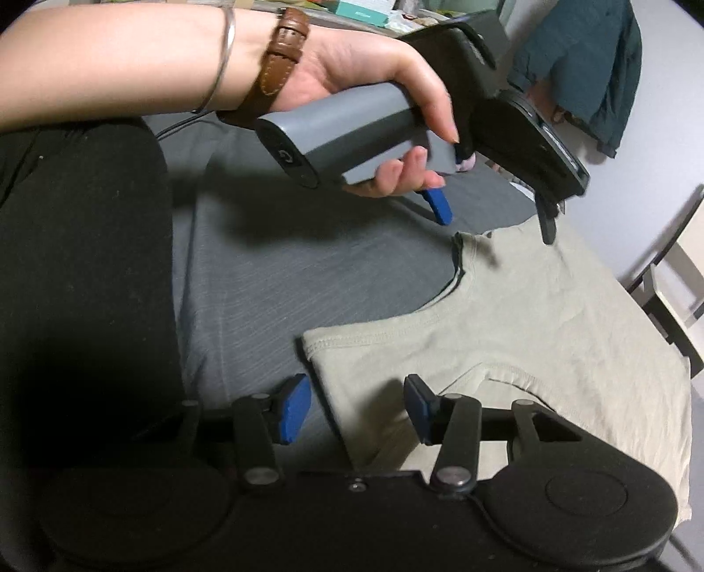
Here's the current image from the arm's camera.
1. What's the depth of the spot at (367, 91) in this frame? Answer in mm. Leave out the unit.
136
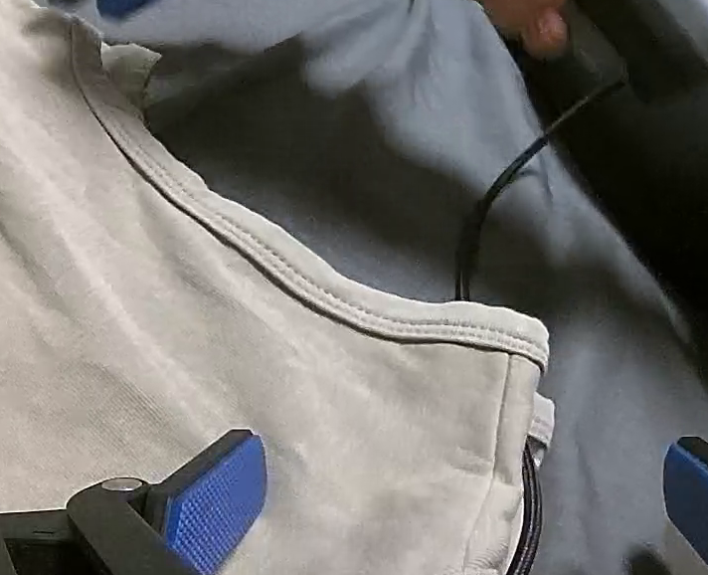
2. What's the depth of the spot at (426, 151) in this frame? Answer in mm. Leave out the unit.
305
